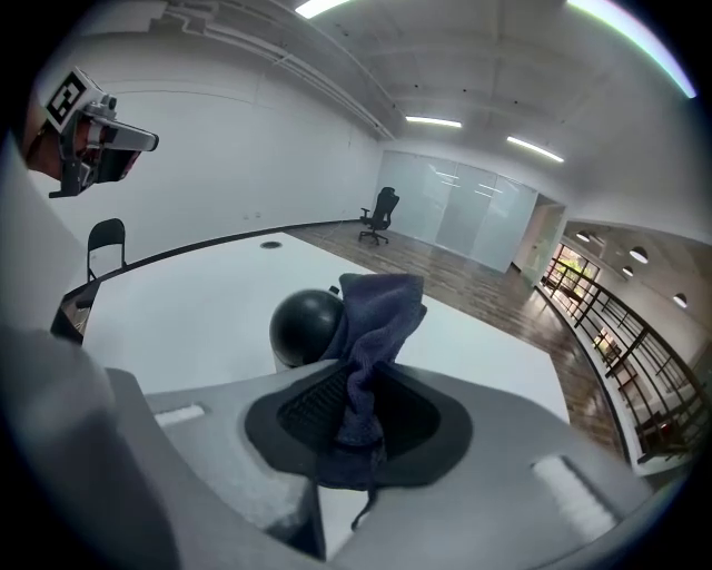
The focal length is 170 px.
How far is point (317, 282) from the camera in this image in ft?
1.113

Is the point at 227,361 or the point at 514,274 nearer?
the point at 227,361

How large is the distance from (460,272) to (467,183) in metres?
2.291

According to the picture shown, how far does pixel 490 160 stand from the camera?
2.724 meters

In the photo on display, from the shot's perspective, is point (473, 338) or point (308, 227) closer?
point (473, 338)

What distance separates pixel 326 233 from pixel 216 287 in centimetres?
309.6

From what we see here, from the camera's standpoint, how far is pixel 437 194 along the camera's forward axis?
360.9cm

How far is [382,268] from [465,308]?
115.3 centimetres

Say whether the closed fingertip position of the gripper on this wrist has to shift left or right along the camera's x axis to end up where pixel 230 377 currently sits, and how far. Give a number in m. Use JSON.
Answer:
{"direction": "left", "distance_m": 0.132}

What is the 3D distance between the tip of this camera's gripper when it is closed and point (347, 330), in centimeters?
2.5

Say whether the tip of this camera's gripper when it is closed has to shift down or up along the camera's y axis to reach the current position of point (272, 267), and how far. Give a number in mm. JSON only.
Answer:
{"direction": "up", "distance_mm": 83}

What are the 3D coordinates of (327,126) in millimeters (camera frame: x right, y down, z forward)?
(-624, -2917, 2459)

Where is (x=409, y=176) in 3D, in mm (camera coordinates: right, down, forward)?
(1258, -2679, 3791)

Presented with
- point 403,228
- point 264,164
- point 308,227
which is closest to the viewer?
point 264,164

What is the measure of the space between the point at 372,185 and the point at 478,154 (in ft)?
9.247

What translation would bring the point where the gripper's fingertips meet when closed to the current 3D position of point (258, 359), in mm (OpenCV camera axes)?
(-112, 38, 60)

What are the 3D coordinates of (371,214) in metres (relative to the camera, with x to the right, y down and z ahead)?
(0.300, -1.953, 4.692)

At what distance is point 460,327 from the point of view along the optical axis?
28.3 cm

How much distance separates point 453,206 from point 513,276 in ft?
7.567

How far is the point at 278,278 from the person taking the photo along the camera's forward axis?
12.66 inches

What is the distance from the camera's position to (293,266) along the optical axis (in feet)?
1.237

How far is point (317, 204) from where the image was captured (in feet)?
10.547

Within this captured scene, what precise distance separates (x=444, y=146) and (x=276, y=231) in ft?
13.829

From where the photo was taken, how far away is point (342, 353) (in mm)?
98

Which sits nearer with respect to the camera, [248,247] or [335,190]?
[248,247]

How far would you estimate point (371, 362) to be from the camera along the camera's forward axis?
3.72 inches

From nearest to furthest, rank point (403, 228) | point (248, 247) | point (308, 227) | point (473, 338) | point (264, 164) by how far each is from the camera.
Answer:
1. point (473, 338)
2. point (248, 247)
3. point (264, 164)
4. point (308, 227)
5. point (403, 228)
